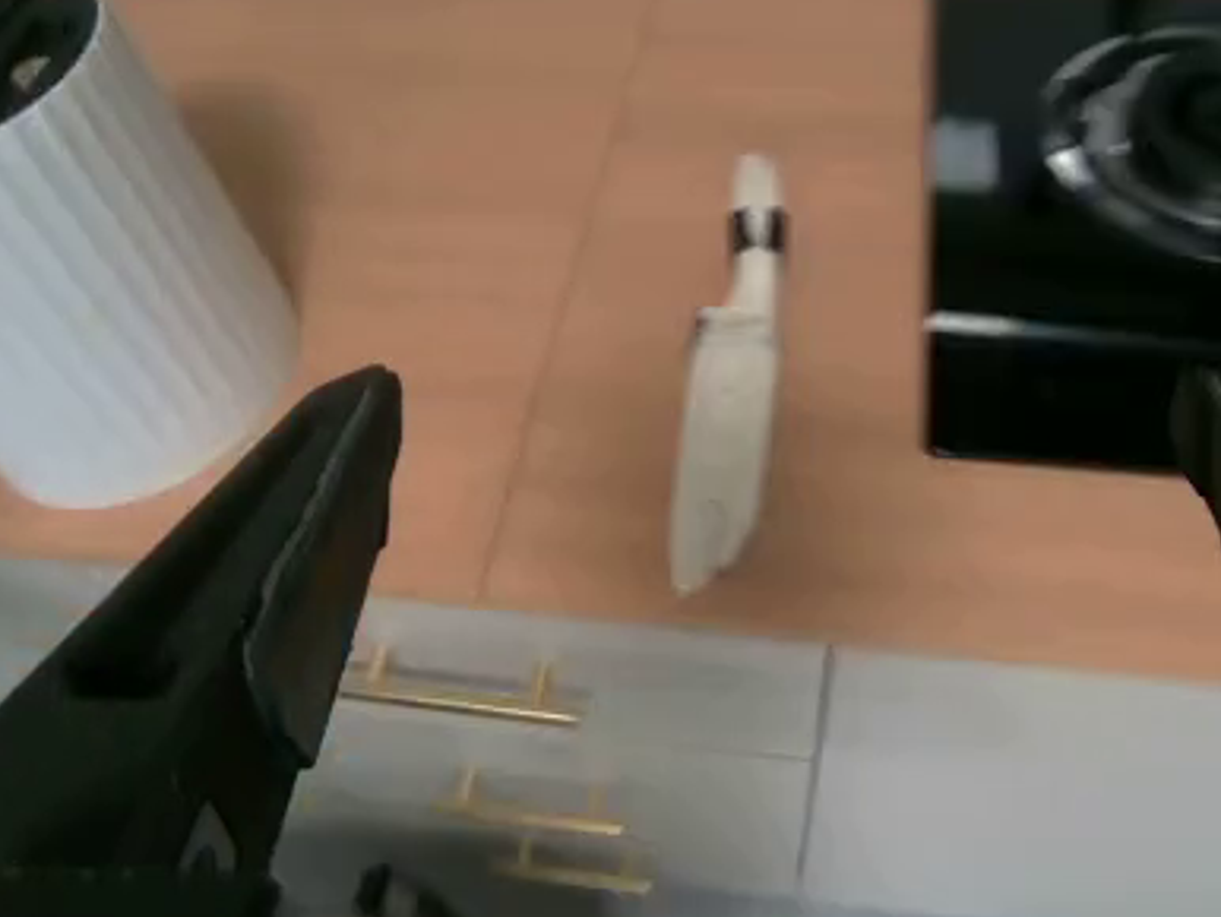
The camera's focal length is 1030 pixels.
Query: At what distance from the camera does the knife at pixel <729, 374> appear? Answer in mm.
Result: It's roughly 479 millimetres from the lens.
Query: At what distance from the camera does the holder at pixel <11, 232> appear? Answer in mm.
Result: It's roughly 367 millimetres from the lens.
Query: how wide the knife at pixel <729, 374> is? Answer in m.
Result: Close to 0.041 metres.
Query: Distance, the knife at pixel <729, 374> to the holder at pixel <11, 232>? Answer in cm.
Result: Around 28.6 centimetres.
